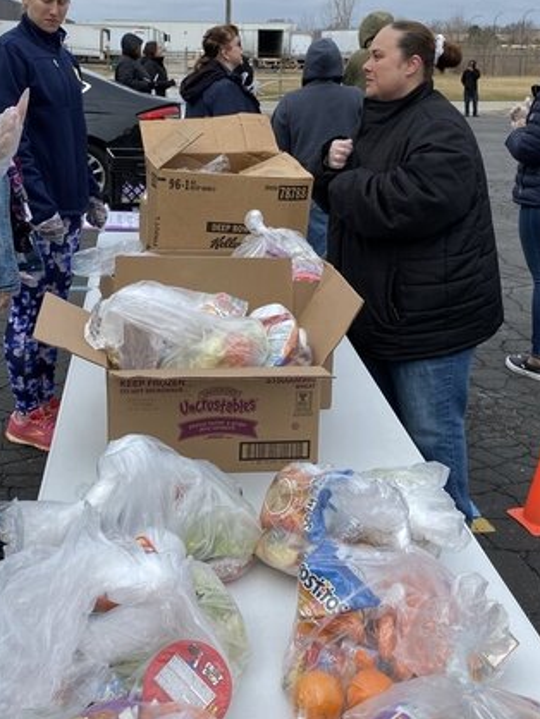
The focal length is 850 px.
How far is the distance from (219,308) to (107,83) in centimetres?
760

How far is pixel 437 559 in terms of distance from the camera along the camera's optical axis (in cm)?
164

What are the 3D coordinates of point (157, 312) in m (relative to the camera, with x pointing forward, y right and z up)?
(2.05, -0.27, 0.12)

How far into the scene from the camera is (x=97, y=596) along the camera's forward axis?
1361mm

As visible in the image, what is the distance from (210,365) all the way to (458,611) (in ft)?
2.70

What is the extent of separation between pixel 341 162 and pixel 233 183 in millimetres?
363

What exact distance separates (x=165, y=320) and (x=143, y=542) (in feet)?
2.20

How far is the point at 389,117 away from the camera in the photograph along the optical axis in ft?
8.56

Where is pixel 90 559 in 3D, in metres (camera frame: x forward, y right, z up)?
(1.40, -0.29, -0.31)

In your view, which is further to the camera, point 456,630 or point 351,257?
point 351,257

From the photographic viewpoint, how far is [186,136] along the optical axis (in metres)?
3.12

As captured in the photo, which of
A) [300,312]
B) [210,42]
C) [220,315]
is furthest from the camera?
[210,42]

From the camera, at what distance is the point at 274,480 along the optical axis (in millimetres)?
1880

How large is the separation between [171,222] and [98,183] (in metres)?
6.20

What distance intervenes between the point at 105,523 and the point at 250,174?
1.55m

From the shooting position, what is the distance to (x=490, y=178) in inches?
499

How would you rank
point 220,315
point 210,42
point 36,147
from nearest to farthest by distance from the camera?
point 220,315 < point 36,147 < point 210,42

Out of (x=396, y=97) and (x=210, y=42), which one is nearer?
(x=396, y=97)

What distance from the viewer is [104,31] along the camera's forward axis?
168 feet

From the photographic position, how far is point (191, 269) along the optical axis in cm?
231

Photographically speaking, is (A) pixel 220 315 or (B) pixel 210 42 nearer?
(A) pixel 220 315

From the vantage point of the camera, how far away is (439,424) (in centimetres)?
288

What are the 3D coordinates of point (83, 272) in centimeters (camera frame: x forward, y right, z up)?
(335, -74, 34)
